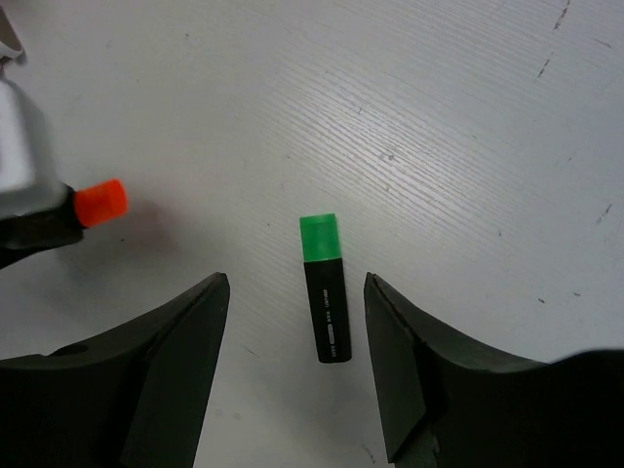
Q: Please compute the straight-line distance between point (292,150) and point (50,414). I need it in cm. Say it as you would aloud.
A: Twenty-five centimetres
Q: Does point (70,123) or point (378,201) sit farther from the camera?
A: Point (70,123)
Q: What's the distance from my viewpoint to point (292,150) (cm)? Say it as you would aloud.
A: Twenty-eight centimetres
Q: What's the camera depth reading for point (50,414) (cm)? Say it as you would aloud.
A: Five centimetres
